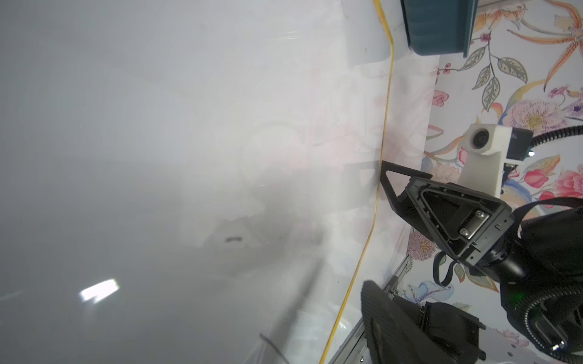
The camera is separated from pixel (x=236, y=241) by 10.2 cm.
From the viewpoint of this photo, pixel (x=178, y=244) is 8.0 cm away.
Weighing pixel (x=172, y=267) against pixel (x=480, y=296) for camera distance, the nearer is pixel (x=172, y=267).
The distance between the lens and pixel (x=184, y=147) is 7.3 cm.
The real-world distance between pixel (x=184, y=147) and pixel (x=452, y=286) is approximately 83.1 cm.
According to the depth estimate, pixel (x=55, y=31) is 4.8 cm from the camera.
